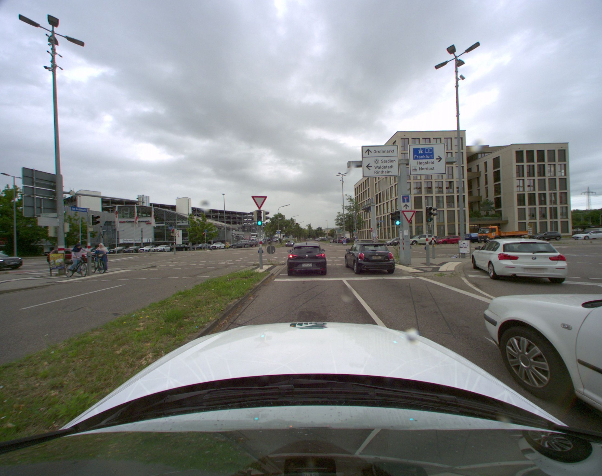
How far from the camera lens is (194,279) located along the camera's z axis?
927 centimetres

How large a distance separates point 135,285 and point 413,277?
34.6ft

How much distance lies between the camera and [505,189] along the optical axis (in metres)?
57.8

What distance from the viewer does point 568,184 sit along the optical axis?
5577cm

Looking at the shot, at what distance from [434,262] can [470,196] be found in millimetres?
66378

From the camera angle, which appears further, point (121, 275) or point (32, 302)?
point (121, 275)

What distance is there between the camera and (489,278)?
8021 millimetres

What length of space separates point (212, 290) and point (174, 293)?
139 centimetres

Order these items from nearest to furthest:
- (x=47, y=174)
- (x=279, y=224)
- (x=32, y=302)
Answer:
(x=32, y=302)
(x=47, y=174)
(x=279, y=224)

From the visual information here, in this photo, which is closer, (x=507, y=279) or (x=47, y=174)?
(x=507, y=279)

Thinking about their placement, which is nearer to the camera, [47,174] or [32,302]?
[32,302]

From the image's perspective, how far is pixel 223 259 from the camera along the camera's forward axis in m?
19.3

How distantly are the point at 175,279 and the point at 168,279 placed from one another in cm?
55

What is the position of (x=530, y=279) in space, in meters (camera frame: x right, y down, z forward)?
(7.67, 1.45, 7.68)

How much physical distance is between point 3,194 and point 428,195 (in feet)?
283

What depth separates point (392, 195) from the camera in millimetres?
59514

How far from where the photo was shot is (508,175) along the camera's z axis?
57028mm

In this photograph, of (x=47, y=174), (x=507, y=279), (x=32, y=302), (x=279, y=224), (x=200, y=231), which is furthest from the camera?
(x=279, y=224)

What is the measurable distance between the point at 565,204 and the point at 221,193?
80.9m

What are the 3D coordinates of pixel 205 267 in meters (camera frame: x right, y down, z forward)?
(-6.27, 1.91, 14.15)

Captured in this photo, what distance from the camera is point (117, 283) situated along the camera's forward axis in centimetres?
898

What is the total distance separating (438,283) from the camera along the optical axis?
7338 millimetres

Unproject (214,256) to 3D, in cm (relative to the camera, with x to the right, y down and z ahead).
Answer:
(-931, 203, 2299)
